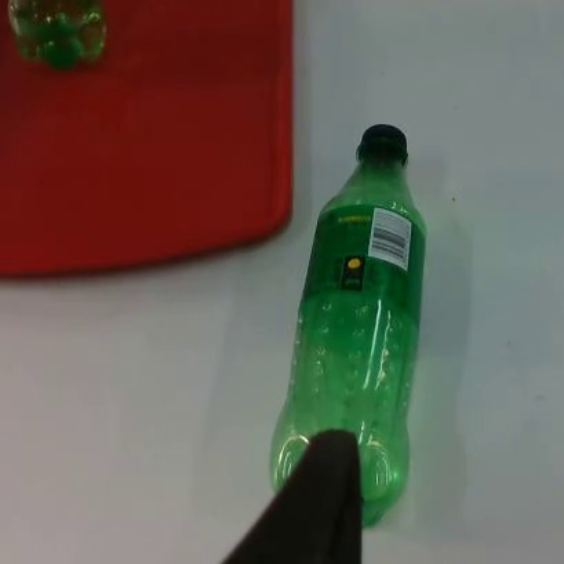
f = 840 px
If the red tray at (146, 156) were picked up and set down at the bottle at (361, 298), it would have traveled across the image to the right.
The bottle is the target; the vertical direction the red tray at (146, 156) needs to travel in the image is down.
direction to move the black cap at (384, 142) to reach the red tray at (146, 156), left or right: left
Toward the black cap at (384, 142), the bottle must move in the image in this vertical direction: up.
